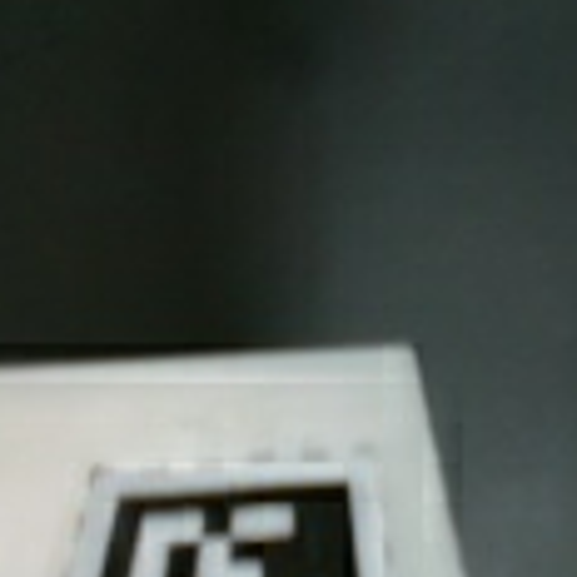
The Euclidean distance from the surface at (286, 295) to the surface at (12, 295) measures 4.5 centimetres.
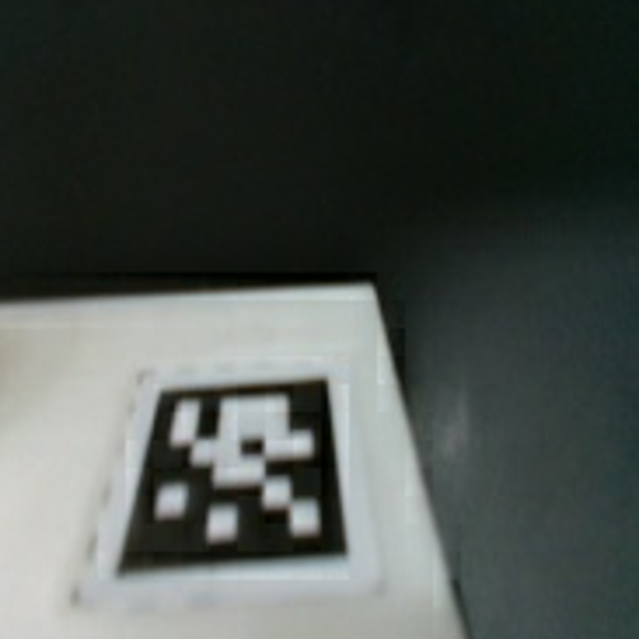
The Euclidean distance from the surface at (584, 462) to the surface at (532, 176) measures 3.1 centimetres.
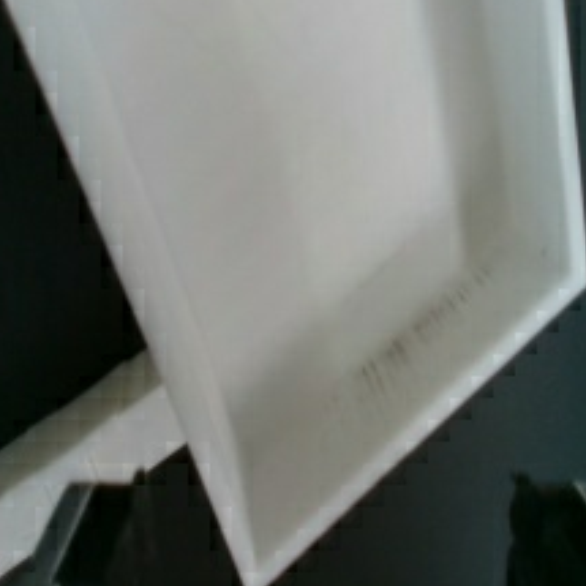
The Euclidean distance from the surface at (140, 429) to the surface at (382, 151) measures 13.3 centimetres.
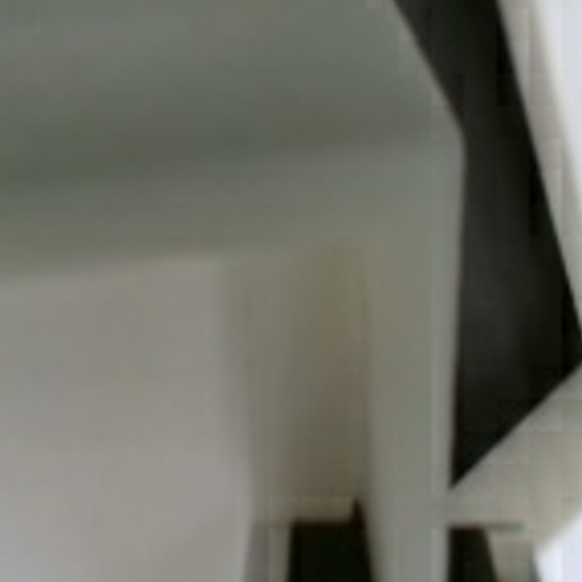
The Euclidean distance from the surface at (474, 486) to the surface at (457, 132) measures 6.5 centimetres.
